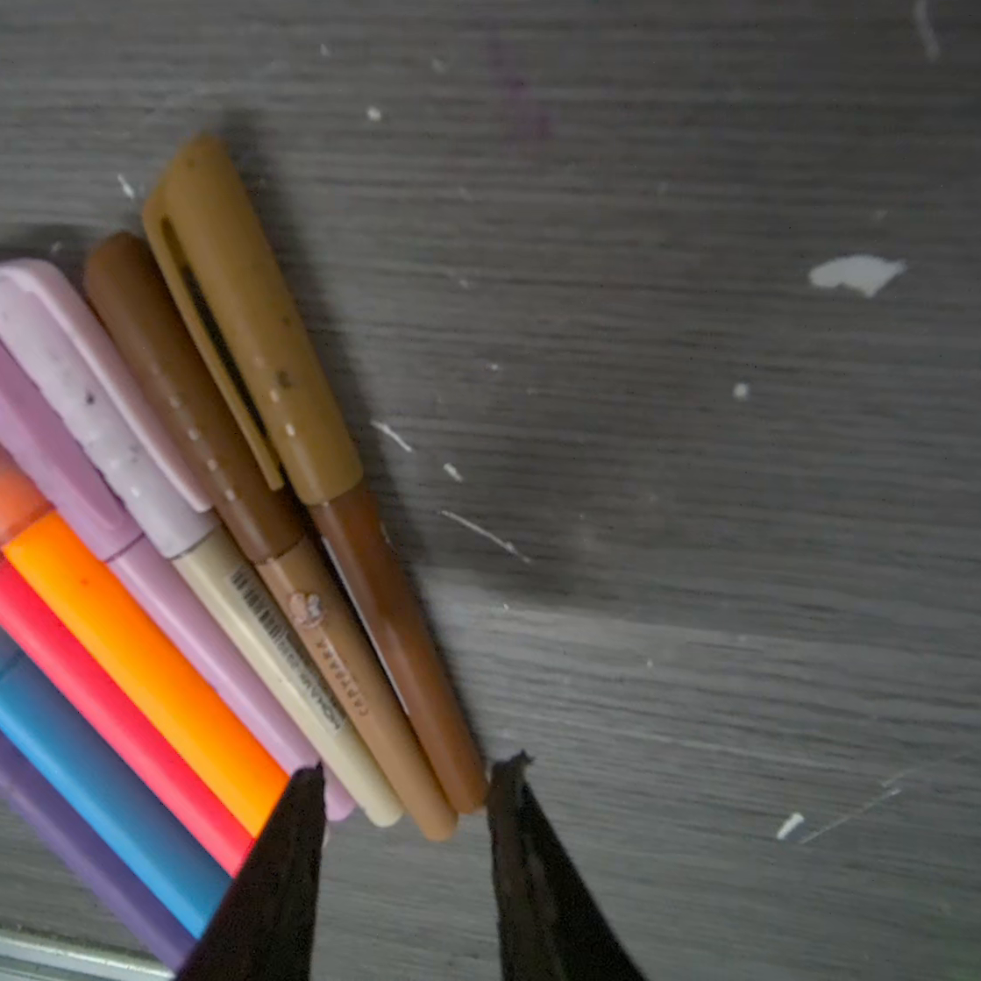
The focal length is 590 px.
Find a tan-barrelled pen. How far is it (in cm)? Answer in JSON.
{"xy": [128, 295], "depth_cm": 9.8}
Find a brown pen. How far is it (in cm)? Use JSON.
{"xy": [210, 245], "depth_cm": 9.3}
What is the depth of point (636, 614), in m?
0.120
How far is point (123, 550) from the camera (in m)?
0.119
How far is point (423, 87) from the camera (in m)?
0.091
